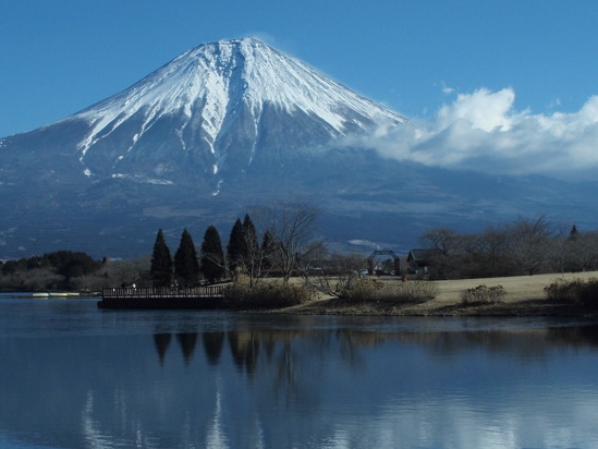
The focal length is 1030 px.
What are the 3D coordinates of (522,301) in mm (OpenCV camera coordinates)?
(9132, 3174, 42907)

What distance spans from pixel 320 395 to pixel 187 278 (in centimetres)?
5565

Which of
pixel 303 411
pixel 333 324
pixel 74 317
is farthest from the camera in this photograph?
pixel 74 317

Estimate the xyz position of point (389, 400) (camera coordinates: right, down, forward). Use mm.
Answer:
(1424, 2790, 16339)

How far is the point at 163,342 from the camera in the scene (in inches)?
1170

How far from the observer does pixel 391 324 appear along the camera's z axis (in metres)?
37.7

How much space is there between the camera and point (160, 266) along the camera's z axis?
74.3 meters

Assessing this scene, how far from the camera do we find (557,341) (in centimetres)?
2795

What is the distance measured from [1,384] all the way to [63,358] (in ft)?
18.7

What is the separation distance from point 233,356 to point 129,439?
12.0m

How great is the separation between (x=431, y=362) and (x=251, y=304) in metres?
29.8

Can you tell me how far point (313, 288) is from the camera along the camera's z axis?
168ft

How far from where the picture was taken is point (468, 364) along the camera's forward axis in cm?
2195

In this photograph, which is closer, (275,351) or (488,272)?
(275,351)

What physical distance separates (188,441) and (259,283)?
39.2 m

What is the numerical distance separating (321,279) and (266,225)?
19680mm

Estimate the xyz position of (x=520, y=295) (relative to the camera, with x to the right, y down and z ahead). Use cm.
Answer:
(935, 305, 4437)

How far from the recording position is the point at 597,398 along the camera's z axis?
53.8 ft

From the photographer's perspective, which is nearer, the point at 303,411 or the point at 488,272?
the point at 303,411

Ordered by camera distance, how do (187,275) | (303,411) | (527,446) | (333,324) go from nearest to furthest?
(527,446) < (303,411) < (333,324) < (187,275)

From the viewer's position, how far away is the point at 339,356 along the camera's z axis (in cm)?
2443

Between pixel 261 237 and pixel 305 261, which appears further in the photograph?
pixel 261 237

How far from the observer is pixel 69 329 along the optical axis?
3655cm
